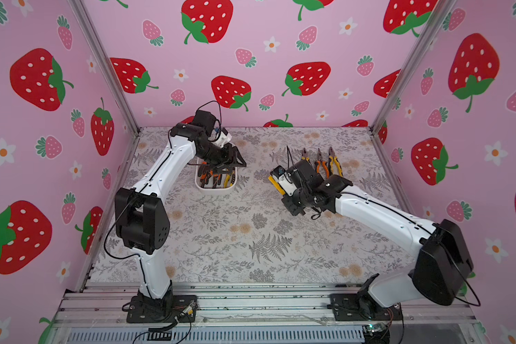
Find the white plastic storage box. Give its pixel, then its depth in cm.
(204, 190), 97.2 cm
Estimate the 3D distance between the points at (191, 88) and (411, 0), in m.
0.86
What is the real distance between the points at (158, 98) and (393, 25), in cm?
95.9
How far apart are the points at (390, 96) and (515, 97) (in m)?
0.50
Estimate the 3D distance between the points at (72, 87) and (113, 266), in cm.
60.2
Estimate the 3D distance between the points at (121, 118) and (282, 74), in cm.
76.2
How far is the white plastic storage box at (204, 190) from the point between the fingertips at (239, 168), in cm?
21.3
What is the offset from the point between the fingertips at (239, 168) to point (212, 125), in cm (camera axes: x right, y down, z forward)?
-8.0, -13.3, -9.6
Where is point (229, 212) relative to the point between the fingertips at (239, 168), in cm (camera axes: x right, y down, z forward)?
-4.0, 17.5, 11.5
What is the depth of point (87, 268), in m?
0.87
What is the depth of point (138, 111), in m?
1.19
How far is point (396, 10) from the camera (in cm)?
85.9
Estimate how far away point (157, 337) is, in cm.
73.7
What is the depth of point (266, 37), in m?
0.94
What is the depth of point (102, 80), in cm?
100.8
